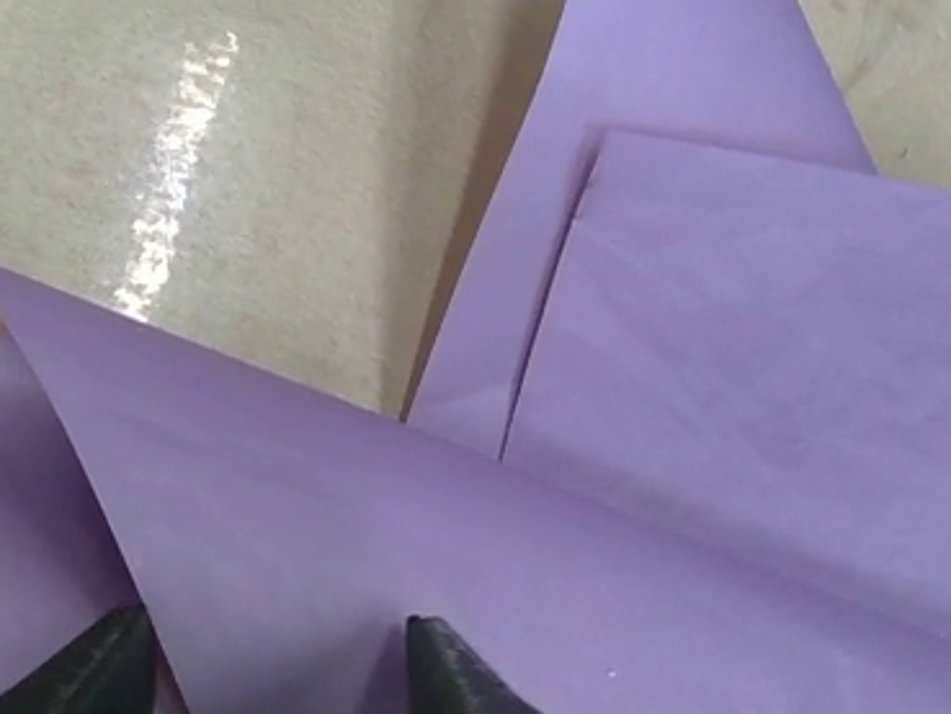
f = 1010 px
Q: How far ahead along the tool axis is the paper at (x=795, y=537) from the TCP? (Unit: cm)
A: Counting only the direction the gripper points, the paper at (x=795, y=537) is ahead of the jaw tips by 6.0 centimeters.
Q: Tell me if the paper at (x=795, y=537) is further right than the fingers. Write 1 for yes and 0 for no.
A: 1
